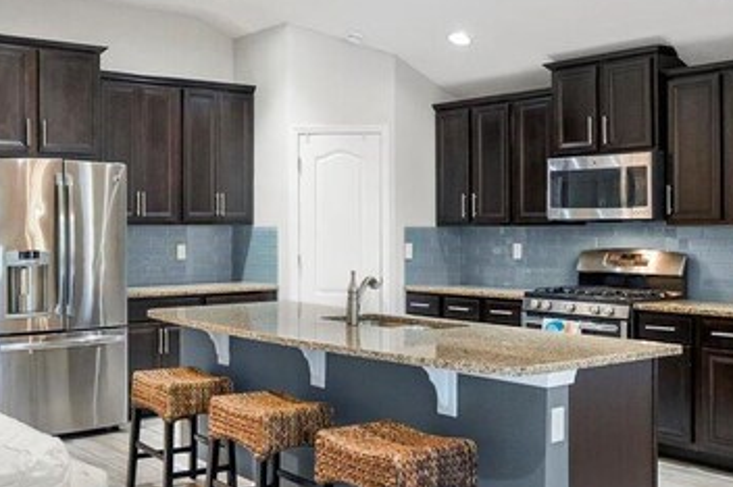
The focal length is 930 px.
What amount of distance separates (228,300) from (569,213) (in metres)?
2.45

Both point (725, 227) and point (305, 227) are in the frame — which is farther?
point (305, 227)

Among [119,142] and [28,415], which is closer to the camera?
[28,415]

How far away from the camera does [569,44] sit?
619cm

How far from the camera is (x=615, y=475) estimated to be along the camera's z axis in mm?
3535

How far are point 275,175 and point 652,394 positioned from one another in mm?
3973

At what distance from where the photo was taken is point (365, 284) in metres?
4.17

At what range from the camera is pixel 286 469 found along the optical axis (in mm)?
4367

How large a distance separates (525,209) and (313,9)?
6.68 feet

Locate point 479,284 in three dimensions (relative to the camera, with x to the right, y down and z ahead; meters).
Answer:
(0.87, 0.32, 7.39)

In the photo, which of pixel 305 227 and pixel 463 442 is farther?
pixel 305 227

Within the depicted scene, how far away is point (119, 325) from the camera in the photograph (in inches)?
235

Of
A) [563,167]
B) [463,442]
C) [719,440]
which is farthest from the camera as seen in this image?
[563,167]

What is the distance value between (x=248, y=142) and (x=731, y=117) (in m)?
3.43

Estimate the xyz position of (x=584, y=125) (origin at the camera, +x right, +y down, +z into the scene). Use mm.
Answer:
(1377, -751, 6194)

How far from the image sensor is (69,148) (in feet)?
19.6

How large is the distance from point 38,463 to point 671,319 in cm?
420

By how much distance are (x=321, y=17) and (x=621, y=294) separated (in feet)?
9.00

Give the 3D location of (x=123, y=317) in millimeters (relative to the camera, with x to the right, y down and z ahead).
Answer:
(-1592, 485, 5996)

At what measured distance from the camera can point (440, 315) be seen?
6.93 m

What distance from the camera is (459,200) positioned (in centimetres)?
719

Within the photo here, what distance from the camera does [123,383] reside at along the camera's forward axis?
601 cm

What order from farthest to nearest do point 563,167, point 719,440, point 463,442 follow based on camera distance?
point 563,167, point 719,440, point 463,442
